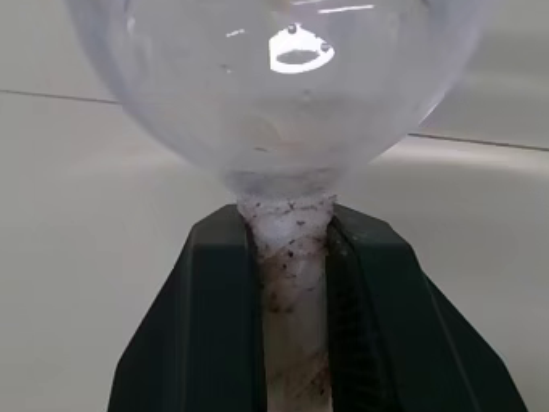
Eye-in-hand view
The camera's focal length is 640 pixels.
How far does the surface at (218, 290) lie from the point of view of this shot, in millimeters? 70 mm
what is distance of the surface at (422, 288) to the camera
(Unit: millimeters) 72 mm
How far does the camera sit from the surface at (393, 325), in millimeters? 68 mm
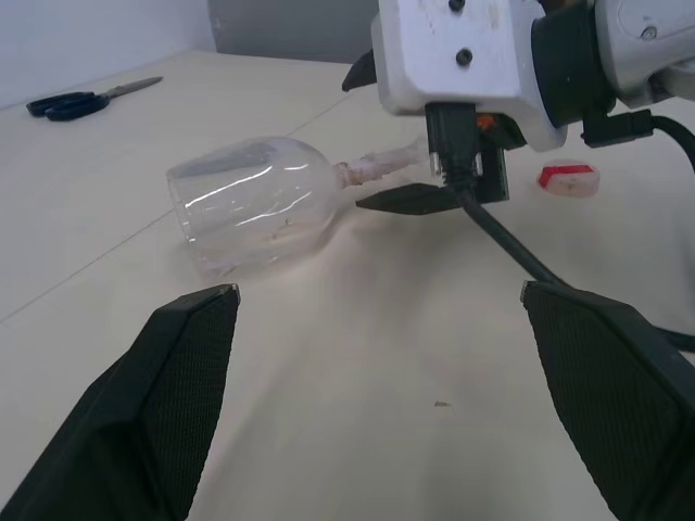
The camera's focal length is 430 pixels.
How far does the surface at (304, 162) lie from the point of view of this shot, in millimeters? 231 mm
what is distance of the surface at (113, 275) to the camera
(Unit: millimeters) 253 mm
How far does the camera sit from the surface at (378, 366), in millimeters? 195 mm
